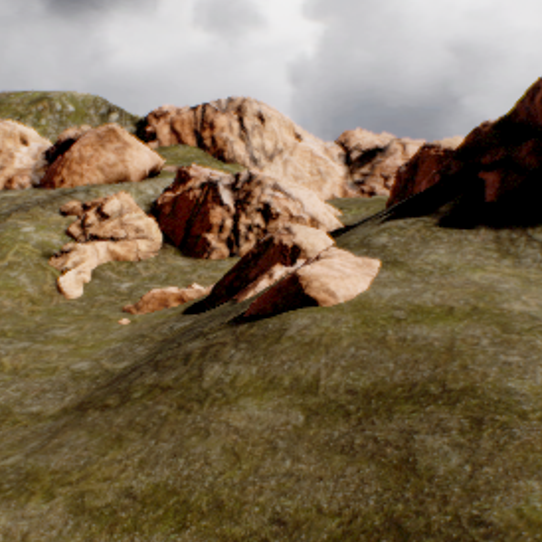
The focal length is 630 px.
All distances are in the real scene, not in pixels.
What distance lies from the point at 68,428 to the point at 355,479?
7.13m

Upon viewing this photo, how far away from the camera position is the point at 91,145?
4868cm

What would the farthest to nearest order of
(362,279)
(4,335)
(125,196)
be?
(125,196) → (4,335) → (362,279)

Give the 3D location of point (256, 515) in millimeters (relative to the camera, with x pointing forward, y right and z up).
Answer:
(10017, -261, -3990)

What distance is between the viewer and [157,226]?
134ft

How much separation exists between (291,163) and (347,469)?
201ft

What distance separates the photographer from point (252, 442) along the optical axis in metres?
11.8

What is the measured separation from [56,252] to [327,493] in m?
27.8

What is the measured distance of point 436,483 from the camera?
962cm

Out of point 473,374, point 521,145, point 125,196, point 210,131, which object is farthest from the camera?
point 210,131

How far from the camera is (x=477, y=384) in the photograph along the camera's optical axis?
1172 centimetres

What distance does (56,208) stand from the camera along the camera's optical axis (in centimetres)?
4015

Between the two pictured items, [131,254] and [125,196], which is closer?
[131,254]

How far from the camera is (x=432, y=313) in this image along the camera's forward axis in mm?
14874

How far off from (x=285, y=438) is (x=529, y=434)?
13.6ft

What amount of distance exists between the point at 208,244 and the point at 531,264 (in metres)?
23.2

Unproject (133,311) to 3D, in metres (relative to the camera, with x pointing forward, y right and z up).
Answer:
(27.62, -6.16, -1.85)

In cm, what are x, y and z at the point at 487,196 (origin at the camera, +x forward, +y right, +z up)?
(2099, 681, 228)

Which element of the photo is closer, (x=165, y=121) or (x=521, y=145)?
(x=521, y=145)

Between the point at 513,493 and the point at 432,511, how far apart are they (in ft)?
3.71

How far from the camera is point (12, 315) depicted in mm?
27859

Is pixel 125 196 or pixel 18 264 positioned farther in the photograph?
pixel 125 196

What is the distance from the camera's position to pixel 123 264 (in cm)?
3549
